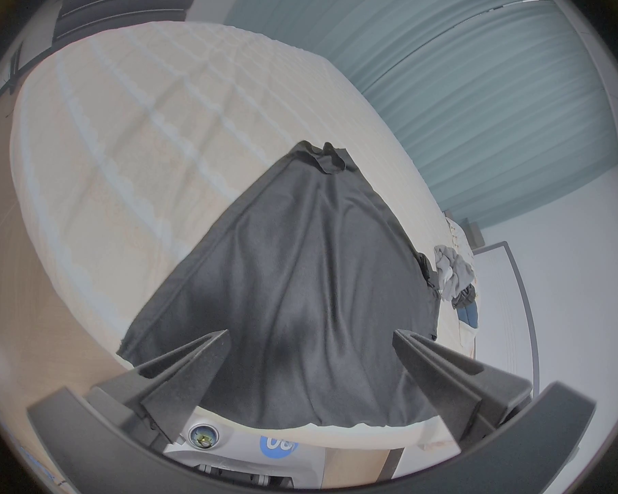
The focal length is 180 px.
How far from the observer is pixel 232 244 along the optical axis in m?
0.153

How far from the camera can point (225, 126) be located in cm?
18.3

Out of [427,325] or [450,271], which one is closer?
[427,325]

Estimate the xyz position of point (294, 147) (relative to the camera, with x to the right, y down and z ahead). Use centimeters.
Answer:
(-2.2, -15.0, 24.6)

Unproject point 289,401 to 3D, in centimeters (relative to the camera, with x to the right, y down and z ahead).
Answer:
(-1.8, 14.2, 12.9)

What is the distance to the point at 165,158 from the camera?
0.427 feet

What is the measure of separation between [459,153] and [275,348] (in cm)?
175.1

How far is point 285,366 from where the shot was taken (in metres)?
0.140

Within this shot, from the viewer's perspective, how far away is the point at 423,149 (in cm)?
117.4

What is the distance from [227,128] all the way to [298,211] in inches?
5.59

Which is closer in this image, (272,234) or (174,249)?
(174,249)

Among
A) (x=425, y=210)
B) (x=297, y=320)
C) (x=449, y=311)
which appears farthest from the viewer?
(x=425, y=210)

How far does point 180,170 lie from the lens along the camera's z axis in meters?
0.138

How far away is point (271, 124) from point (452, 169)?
5.353ft

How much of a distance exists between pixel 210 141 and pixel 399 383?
44.8cm

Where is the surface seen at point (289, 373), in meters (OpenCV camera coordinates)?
(-0.018, 0.115, 0.140)

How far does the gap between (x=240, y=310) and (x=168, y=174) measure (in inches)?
5.52

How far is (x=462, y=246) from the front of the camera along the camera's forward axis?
100.9cm

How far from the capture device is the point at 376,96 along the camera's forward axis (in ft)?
3.472

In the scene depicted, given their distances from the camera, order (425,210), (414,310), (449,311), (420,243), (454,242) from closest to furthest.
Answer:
(414,310)
(420,243)
(449,311)
(425,210)
(454,242)

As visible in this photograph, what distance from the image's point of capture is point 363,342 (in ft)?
0.695

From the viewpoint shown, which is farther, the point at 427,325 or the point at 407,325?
the point at 427,325

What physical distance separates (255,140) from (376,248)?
256 mm
